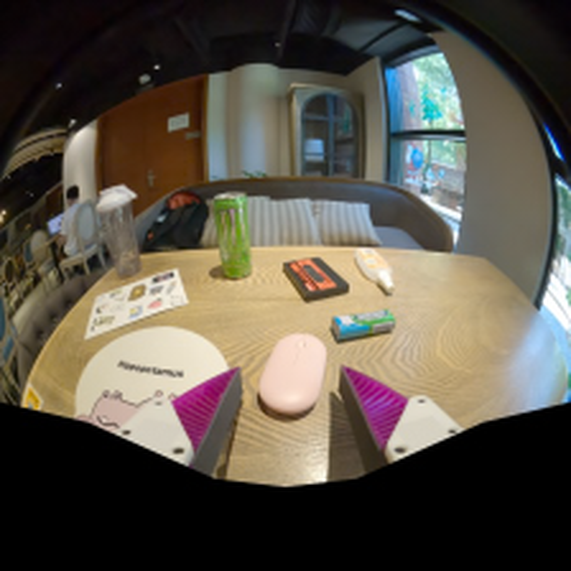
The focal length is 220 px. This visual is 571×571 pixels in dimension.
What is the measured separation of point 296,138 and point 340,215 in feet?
4.894

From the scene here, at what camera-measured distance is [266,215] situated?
1.163 m

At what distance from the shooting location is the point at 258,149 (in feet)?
7.737

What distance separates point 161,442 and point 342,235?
3.654 ft

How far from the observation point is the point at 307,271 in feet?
1.296

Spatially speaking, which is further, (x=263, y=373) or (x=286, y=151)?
(x=286, y=151)

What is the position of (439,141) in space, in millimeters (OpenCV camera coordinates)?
(1237, -1154, 1152)

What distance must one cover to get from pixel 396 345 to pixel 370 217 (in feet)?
4.090

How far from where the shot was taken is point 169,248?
108.1cm

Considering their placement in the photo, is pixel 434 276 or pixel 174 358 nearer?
pixel 174 358

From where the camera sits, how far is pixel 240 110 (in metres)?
2.079

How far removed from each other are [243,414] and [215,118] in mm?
3042

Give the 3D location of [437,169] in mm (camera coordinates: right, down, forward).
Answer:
(1237, -944, 1311)

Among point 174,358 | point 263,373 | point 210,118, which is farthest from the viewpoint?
point 210,118

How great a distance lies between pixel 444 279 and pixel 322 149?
7.515 ft

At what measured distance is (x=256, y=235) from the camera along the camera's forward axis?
108.8 centimetres

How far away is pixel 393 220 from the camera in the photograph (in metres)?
1.303

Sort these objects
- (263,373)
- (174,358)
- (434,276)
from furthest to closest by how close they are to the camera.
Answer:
(434,276) → (174,358) → (263,373)

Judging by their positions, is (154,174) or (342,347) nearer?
(342,347)

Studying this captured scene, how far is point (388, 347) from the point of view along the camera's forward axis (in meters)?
0.253

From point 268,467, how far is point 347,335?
0.585 ft

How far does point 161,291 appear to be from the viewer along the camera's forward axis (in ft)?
1.216

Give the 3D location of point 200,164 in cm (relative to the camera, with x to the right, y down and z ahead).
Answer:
(-112.3, -157.7, 245.6)
